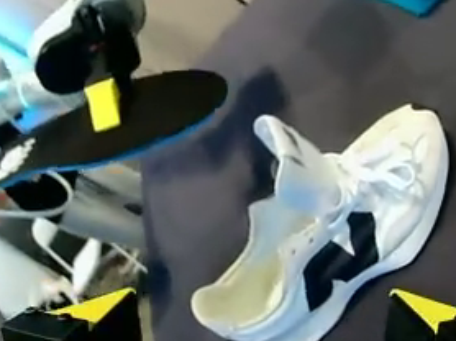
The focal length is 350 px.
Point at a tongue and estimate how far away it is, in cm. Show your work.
Location: (309, 177)
Endpoints: (288, 127), (318, 212)
Size in pixels = sqrt((318 - 288)^2 + (212 - 127)^2) = 90 px
Physical size: about 6.5 cm
Distance from the camera = focal length * physical size / size in pixels = 350 * 6.5 / 90 = 25.3 cm
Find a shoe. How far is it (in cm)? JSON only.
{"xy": [348, 217], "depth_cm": 27.2}
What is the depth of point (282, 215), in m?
0.304
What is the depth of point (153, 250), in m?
0.639
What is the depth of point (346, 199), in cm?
26.0
